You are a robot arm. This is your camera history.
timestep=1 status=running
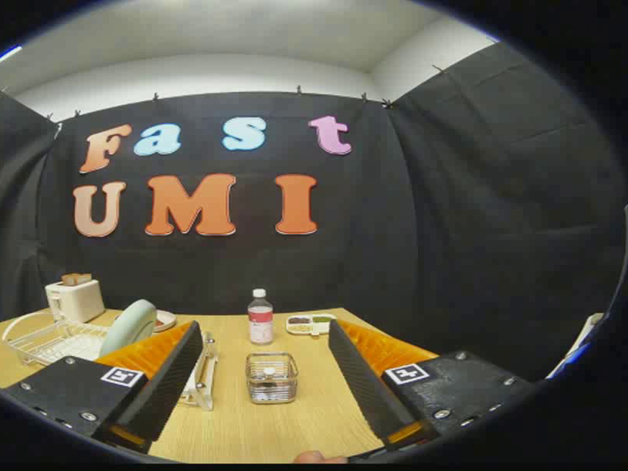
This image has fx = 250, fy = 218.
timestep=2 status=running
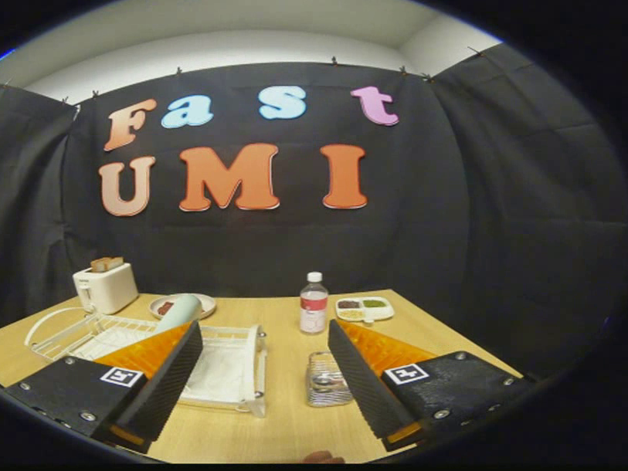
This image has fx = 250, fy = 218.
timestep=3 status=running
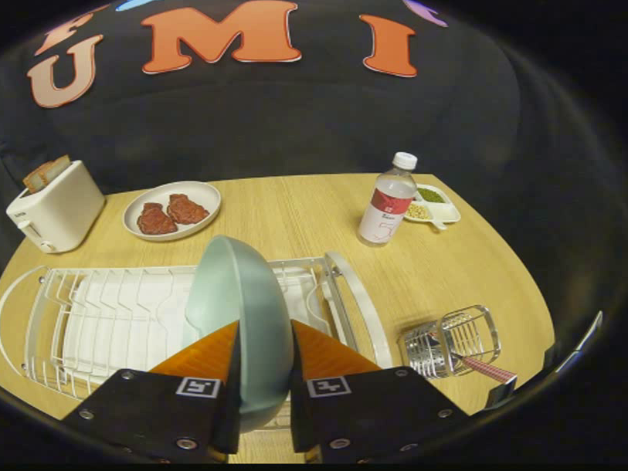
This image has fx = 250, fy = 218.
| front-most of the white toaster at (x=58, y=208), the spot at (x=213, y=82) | the white toaster at (x=58, y=208) |
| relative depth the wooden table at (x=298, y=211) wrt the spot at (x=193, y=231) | 7.8 cm |
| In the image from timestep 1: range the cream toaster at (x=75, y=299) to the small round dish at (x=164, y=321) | 29.5 cm |
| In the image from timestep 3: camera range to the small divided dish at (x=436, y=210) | 48.3 cm |
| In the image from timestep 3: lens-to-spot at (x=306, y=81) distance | 42.1 cm |
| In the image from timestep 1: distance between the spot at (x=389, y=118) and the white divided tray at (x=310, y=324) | 101.0 cm |
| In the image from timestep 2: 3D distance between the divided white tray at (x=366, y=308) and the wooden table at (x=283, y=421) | 43.6 cm |
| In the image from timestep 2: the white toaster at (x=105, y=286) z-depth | 49.7 cm |
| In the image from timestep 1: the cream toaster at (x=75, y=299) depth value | 45.7 cm |
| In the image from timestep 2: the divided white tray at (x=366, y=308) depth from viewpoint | 65.7 cm |
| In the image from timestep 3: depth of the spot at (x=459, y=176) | 69.7 cm |
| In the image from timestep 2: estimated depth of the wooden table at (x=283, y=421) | 26.5 cm |
